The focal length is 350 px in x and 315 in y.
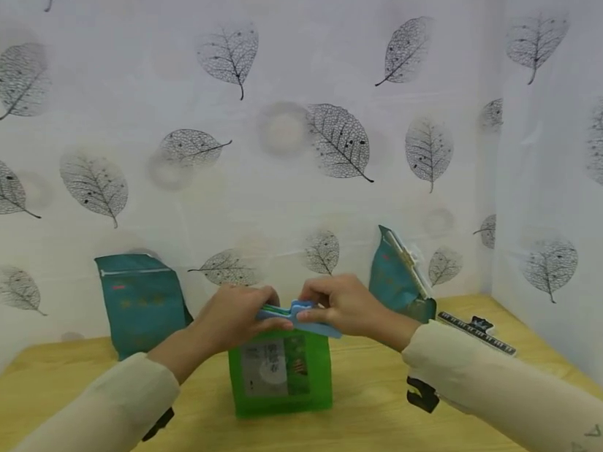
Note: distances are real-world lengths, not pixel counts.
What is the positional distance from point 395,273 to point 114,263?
509 mm

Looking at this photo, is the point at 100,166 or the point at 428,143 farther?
the point at 428,143

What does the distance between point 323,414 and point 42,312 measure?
0.568 meters

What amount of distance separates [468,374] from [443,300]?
463 millimetres

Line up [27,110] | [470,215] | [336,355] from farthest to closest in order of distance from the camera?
1. [470,215]
2. [336,355]
3. [27,110]

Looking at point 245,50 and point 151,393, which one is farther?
point 245,50

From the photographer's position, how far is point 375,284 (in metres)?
0.687

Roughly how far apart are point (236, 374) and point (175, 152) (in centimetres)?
39.2

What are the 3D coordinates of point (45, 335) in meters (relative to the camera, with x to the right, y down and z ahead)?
(-0.513, 0.244, 0.677)

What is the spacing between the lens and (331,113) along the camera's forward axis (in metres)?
0.569

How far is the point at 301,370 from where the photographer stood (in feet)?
1.657

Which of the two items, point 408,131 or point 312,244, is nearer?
point 408,131

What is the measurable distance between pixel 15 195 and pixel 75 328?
31.3 cm

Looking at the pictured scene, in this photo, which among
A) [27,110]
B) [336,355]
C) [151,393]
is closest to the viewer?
[151,393]

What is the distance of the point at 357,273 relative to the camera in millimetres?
726

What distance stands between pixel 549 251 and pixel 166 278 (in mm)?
680

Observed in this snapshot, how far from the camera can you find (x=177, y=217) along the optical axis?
0.610 m

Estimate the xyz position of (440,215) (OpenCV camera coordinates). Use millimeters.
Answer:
(274, -23, 696)

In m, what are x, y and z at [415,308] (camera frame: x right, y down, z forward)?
(0.198, 0.159, 0.615)

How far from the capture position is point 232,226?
631 mm

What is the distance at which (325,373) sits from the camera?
0.515 metres

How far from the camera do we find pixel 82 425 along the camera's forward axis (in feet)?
0.937

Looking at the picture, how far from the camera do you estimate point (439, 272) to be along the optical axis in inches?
29.49
